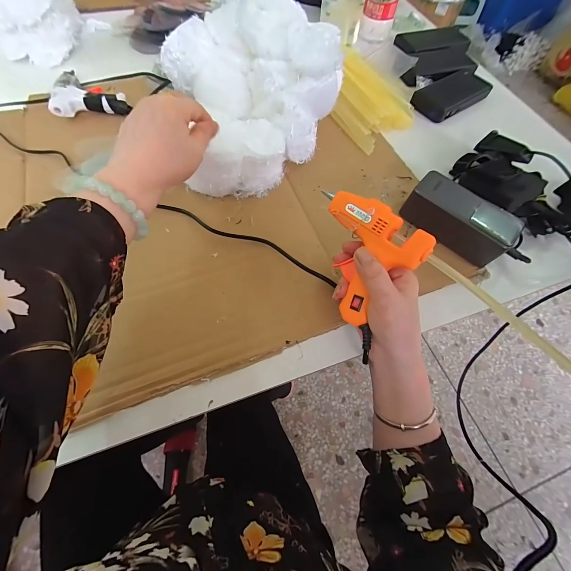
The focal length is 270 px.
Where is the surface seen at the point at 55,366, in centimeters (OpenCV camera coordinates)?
(-14.7, 5.2, 17.4)

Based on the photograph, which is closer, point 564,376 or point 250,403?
point 250,403

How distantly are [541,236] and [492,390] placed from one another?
3.091ft

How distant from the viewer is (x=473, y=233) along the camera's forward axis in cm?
33.9

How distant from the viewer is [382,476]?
292 mm

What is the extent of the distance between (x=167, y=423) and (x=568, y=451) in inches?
55.92

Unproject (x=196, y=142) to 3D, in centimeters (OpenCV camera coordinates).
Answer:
(-8.8, -14.1, 26.8)

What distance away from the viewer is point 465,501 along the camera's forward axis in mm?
266

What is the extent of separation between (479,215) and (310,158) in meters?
0.242

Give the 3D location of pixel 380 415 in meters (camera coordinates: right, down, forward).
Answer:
(0.100, 0.138, 0.289)

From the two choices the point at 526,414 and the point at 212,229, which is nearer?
the point at 212,229

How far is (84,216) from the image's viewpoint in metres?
0.197

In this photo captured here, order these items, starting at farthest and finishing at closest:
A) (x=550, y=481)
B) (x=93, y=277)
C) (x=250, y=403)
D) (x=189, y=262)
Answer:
(x=550, y=481), (x=250, y=403), (x=189, y=262), (x=93, y=277)

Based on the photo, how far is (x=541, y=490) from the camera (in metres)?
0.929

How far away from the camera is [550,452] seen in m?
0.976

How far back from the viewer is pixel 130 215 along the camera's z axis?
8.73 inches

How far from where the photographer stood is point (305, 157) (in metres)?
0.410

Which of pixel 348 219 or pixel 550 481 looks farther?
pixel 550 481

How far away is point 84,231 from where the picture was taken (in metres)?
0.193

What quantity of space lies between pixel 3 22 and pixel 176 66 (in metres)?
0.373

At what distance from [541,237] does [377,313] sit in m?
0.339

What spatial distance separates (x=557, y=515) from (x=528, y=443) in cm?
21.0

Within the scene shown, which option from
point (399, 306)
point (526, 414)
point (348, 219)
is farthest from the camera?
point (526, 414)
